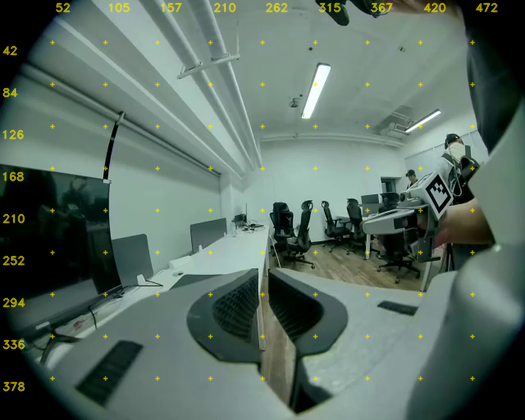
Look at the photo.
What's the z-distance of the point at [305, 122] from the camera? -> 2.80 metres.
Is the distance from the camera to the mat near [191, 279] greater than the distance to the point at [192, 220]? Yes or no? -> no
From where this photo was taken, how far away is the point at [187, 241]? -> It's roughly 1.21 metres from the lens.
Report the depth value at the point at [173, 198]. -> Maybe 1.07 metres.
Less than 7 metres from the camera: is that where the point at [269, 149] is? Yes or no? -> yes
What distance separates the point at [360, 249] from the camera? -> 2.26 metres or so.
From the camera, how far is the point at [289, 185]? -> The point at [289, 185] sits about 3.11 metres away.
